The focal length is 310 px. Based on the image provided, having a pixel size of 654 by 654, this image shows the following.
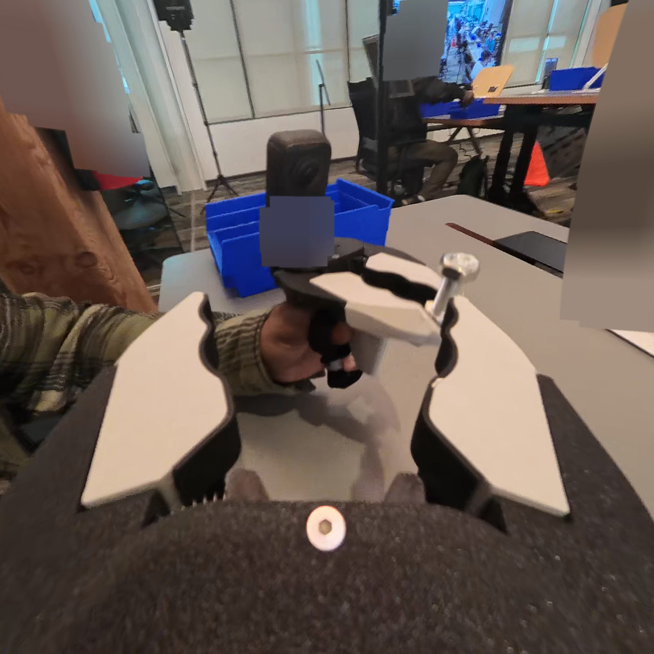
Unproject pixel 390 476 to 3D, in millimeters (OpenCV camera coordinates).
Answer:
(53, 121, 259)

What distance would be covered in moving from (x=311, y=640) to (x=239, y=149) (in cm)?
533.1

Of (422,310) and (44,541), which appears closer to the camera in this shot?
(44,541)

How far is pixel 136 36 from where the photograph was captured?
3.371 metres

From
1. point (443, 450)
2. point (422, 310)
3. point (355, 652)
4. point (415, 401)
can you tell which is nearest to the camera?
point (355, 652)

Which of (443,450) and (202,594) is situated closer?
(202,594)

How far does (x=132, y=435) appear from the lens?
68 millimetres

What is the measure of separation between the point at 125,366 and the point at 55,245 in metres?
0.692

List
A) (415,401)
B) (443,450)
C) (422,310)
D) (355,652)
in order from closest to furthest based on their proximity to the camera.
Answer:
(355,652) → (443,450) → (422,310) → (415,401)

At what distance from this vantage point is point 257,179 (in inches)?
178.04

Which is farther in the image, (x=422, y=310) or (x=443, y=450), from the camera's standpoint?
(x=422, y=310)

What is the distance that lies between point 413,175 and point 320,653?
2909 mm

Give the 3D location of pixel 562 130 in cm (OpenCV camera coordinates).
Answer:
(171.3, -142.5, 217.5)

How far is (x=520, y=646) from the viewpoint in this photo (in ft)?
0.133

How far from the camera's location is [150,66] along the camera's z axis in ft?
11.612

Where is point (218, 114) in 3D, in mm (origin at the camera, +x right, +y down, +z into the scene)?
(-1512, -2995, 4245)

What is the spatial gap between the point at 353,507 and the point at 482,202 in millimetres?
869

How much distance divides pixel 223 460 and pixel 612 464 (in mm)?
83

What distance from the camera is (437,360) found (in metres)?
0.109

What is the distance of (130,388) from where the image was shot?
0.079m

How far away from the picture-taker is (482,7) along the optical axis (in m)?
3.442

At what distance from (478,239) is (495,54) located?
495.4 centimetres

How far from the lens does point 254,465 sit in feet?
0.905
